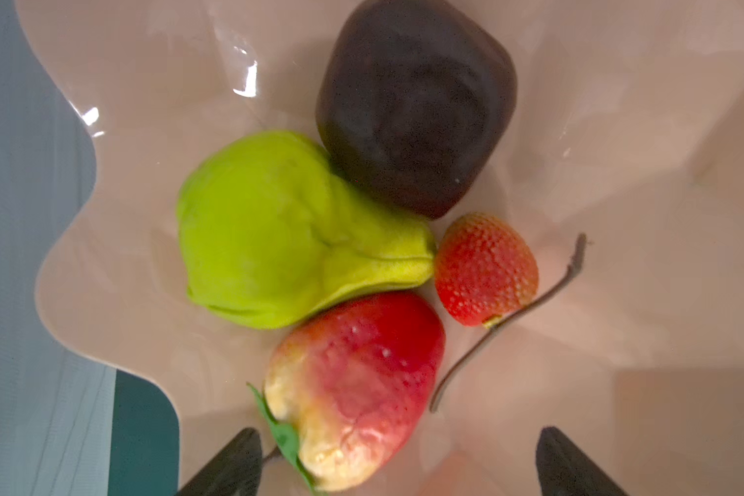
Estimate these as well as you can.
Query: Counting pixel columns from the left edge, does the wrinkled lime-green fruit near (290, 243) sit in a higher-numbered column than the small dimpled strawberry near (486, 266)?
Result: no
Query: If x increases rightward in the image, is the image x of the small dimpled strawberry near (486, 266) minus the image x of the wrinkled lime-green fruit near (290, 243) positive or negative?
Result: positive
